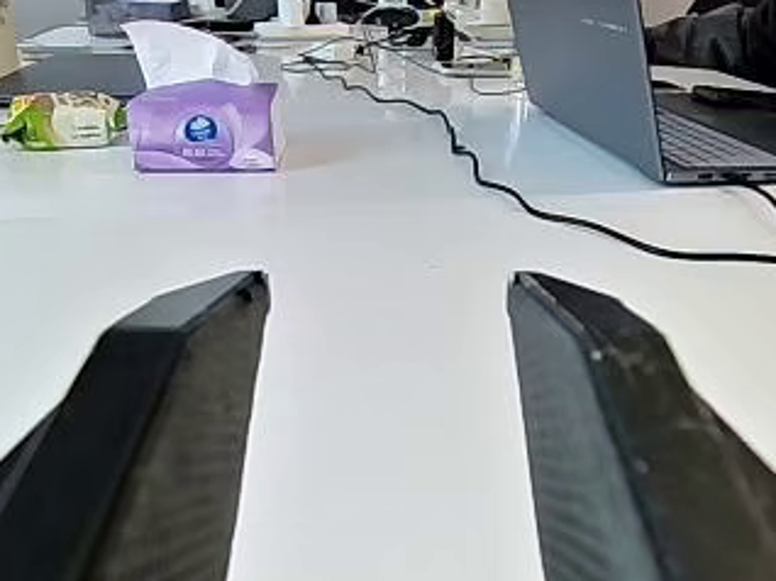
- If a grasp were aimed at the exact centre of this view, on which side of the laptop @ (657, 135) would the gripper close, right or left?
= left
- The laptop would linger in the frame longest under a pan in which direction, left or right?
= right
- Hit the tissue box @ (196, 123) sideways toward the farthest side edge of the frame. Which way is that, left or right?
= right
